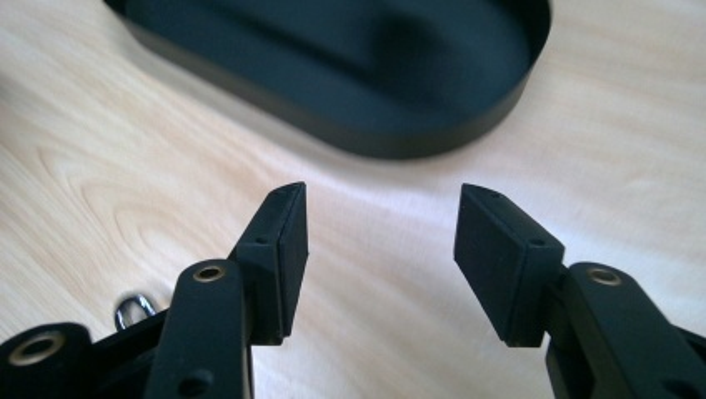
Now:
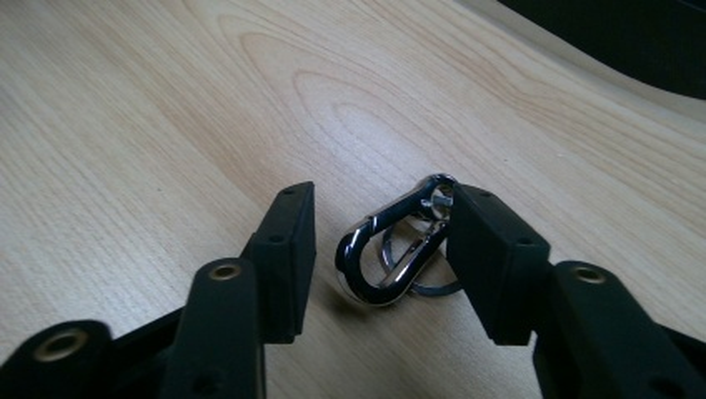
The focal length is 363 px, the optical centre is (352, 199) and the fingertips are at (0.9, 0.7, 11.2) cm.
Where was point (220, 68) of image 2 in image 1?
[68, 215]
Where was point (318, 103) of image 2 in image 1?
[130, 230]
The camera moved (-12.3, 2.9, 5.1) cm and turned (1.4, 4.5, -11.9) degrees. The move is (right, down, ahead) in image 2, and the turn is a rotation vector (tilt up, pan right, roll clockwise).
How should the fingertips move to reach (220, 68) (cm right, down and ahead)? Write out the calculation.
Match in image 1: (68, 215)
Lens distortion: small
Without the rotation = (68, 215) rotated by (-1.4, -4.5, 11.9) degrees = (21, 159)
Disparity in x = 21 - 220 = -199 px
Pixels from centre = 21 - 352 = -331 px
Depth = (focal length * move right - pixels from centre * move ahead) / disparity = (363 * (-12.3) - (-331) * 5.1) / (-199) = (-4464.9 - (-1688.1)) / (-199) = -2776.8 / (-199) = 14.0 cm
Right of the camera = (x - centre x) * depth / focal length = (220 - 352) * 14.0 / 363 = -5.1 cm
Down from the camera = (y - centre y) * depth / focal length = (68 - 199) * 14.0 / 363 = -5.1 cm
From the fingertips = (right, down, depth) - fingertips = (-5.1, -5.1, 14.0) - (0.9, 0.7, 11.2) = (-6.0, -5.8, 2.8) cm
Between the fingers? no
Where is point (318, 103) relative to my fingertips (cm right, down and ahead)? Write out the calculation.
Match in image 1: (130, 230)
Lens distortion: small
Without the rotation = (130, 230) rotated by (-1.4, -4.5, 11.9) degrees = (86, 189)
Disparity in x = 86 - 318 = -232 px
Pixels from centre = 86 - 352 = -266 px
Depth = (focal length * move right - pixels from centre * move ahead) / disparity = (363 * (-12.3) - (-266) * 5.1) / (-232) = (-4464.9 - (-1356.6)) / (-232) = -3108.3 / (-232) = 13.4 cm
Right of the camera = (x - centre x) * depth / focal length = (318 - 352) * 13.4 / 363 = -1.3 cm
Down from the camera = (y - centre y) * depth / focal length = (103 - 199) * 13.4 / 363 = -3.5 cm
From the fingertips = (right, down, depth) - fingertips = (-1.3, -3.5, 13.4) - (0.9, 0.7, 11.2) = (-2.2, -4.2, 2.2) cm
Between the fingers? no
